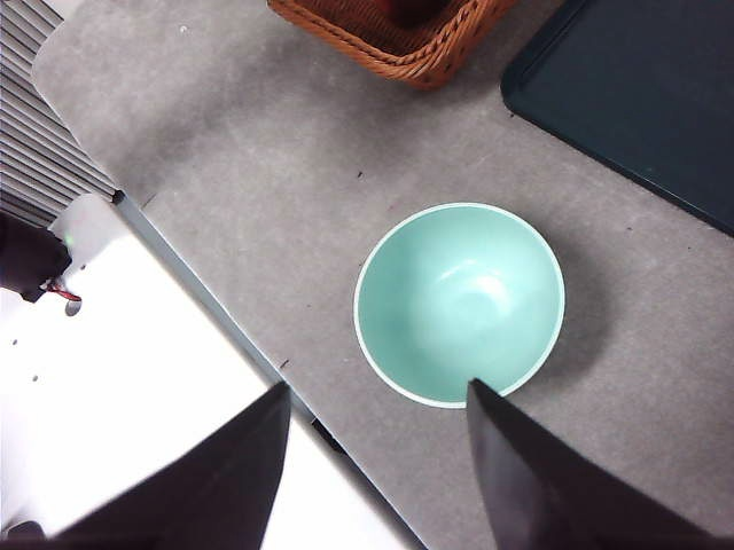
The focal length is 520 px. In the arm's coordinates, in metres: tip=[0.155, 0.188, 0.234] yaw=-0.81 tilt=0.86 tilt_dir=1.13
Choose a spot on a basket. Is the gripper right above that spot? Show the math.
Basket: at (421, 56)
Spot straight below the gripper: (515, 462)
Error right in the picture ≈ -0.026 m
Error up in the picture ≈ 0.251 m
Picture right, in the arm's axes = (cos(yaw), sin(yaw)) = (cos(-0.81), sin(-0.81)) = (0.689, -0.724)
Picture up, in the arm's axes = (-sin(yaw), cos(yaw)) = (0.724, 0.689)
Move = error right · picture right + error up · picture up = -0.026 · (0.689, -0.724) + 0.251 · (0.724, 0.689) = (0.164, 0.192) m
Target = tip + move = (0.155, 0.188) + (0.164, 0.192) = (0.319, 0.380) m
Distance to move = √(0.164² + 0.192²) = 0.253 m
Lined up (within 0.02 m)? 0.253 ≥ 0.02, so no
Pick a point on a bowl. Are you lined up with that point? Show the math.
Bowl: at (460, 298)
Spot straight below the gripper: (515, 462)
Error right in the picture ≈ -0.024 m
Error up in the picture ≈ 0.102 m
Picture right, in the arm's axes = (cos(yaw), sin(yaw)) = (cos(-0.81), sin(-0.81)) = (0.689, -0.724)
Picture up, in the arm's axes = (-sin(yaw), cos(yaw)) = (0.724, 0.689)
Move = error right · picture right + error up · picture up = -0.024 · (0.689, -0.724) + 0.102 · (0.724, 0.689) = (0.057, 0.088) m
Target = tip + move = (0.155, 0.188) + (0.057, 0.088) = (0.212, 0.276) m
Distance to move = √(0.057² + 0.088²) = 0.105 m
Lined up (within 0.02 m)? 0.105 ≥ 0.02, so no
